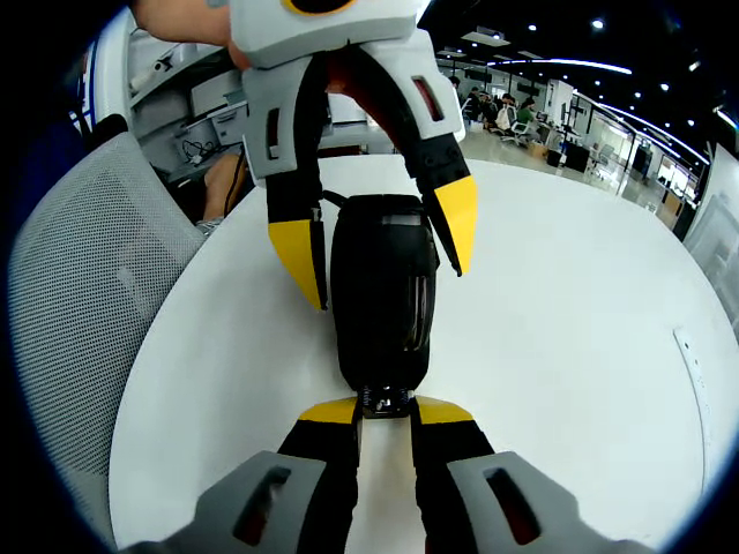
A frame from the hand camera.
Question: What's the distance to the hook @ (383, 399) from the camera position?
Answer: 4.2 in

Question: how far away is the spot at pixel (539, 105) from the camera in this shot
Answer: 135.5 in

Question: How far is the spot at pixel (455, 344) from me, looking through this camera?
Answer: 5.9 in

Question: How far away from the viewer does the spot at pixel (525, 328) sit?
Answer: 6.1 in

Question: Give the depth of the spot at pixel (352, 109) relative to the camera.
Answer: 36.1 in

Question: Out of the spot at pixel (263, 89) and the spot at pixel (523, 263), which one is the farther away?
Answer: the spot at pixel (523, 263)

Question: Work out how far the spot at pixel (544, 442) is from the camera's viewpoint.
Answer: 3.8 in

